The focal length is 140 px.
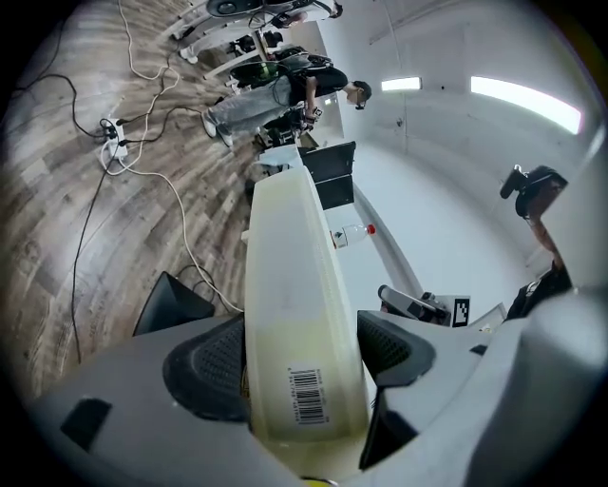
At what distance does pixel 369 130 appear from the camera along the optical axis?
340.9cm

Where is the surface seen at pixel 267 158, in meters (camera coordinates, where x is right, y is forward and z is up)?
(-0.393, 1.353, 0.878)

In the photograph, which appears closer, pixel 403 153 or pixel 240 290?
pixel 240 290

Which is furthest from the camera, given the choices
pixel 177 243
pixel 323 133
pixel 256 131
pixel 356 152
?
pixel 323 133

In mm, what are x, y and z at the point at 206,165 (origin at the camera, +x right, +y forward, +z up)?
(-820, 977, 645)

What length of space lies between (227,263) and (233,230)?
1.085ft

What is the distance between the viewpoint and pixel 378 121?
309.2 centimetres

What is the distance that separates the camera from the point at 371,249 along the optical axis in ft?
4.848

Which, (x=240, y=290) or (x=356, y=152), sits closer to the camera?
(x=240, y=290)

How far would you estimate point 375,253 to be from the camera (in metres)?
1.435

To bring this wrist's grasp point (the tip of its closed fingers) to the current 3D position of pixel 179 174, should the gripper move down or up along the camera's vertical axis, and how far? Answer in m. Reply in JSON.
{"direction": "up", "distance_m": 0.493}

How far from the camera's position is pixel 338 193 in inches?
59.87

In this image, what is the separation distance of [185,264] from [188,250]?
0.297ft

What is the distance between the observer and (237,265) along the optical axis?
1.186 m

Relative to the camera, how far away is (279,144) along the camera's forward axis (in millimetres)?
2266

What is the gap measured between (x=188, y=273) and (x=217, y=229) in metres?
0.431

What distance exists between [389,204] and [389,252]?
69.1 centimetres

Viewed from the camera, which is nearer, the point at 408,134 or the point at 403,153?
the point at 408,134

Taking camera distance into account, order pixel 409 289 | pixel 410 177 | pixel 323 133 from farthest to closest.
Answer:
pixel 323 133 > pixel 410 177 > pixel 409 289

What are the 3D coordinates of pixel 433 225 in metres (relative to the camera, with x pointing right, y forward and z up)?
(1.422, 1.275, 0.182)

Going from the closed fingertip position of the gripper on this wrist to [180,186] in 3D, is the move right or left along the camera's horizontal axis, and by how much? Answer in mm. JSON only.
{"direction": "left", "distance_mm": 802}

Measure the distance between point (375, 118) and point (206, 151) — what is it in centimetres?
452.1

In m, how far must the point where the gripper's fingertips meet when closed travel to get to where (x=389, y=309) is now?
0.193

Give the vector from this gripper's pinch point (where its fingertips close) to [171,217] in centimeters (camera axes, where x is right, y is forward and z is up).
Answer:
(-77.3, 53.3, 19.7)

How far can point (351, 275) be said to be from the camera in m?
1.361

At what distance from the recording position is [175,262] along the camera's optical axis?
62.3 centimetres

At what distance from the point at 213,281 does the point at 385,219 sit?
176.9 cm
